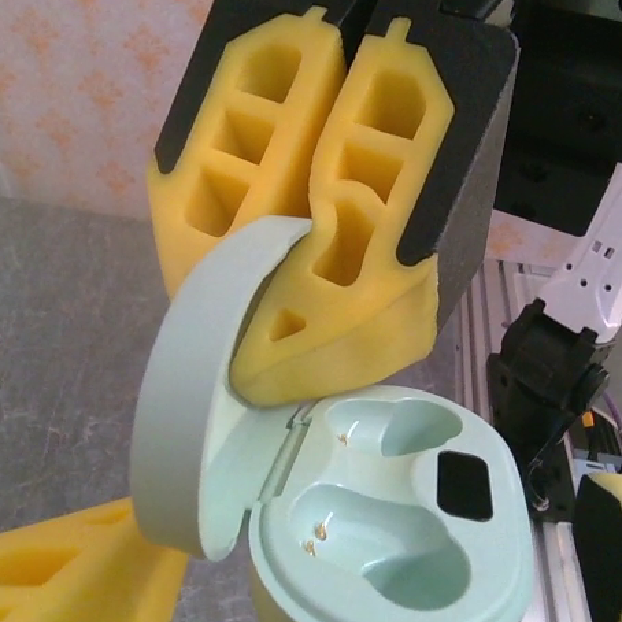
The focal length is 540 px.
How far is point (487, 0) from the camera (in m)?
0.083
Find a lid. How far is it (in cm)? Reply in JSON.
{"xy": [206, 447], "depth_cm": 6.4}
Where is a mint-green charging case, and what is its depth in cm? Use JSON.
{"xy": [382, 498], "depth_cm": 7.6}
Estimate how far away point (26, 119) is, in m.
0.739
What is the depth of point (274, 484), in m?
0.079
